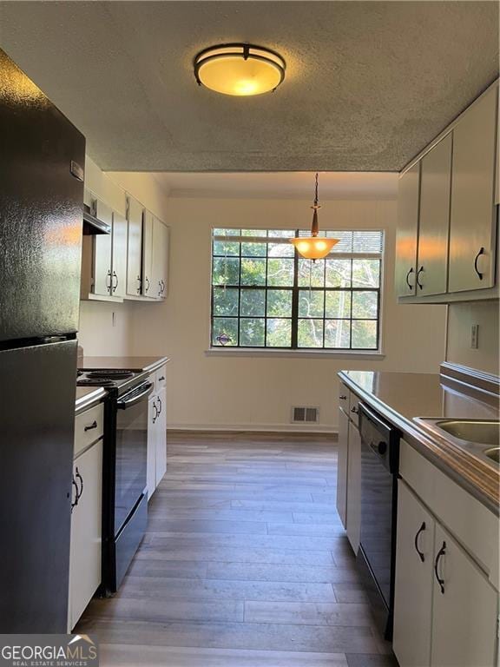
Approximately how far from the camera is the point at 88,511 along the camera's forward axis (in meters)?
1.85

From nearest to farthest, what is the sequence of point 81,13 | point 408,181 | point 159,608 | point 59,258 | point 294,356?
point 59,258, point 81,13, point 159,608, point 408,181, point 294,356

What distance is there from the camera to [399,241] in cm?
294

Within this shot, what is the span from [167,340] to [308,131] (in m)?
3.34

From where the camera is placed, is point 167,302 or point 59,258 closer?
point 59,258

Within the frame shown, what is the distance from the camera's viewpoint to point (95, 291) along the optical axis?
9.25ft

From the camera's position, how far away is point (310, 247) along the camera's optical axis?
373cm

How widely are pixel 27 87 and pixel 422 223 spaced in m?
2.17

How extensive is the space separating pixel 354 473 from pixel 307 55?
198cm

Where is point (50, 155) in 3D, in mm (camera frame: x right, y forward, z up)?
(-485, 1080, 435)

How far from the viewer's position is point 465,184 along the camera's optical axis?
2.01 metres

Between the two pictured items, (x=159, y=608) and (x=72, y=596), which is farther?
(x=159, y=608)

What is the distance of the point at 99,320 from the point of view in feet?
12.8

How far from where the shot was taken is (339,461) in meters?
2.86

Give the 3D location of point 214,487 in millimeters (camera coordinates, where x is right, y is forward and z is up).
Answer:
(-273, 3441, -1196)

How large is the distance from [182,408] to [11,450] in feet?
14.1

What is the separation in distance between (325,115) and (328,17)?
713 mm

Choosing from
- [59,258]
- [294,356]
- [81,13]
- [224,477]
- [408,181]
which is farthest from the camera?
[294,356]

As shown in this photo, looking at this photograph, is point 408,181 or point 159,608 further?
point 408,181

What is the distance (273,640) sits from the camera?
1.82 m

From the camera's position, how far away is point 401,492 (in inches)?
63.6

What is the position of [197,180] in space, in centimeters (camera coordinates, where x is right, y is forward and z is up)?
(-58, 486, 168)

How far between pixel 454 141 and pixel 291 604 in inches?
91.1
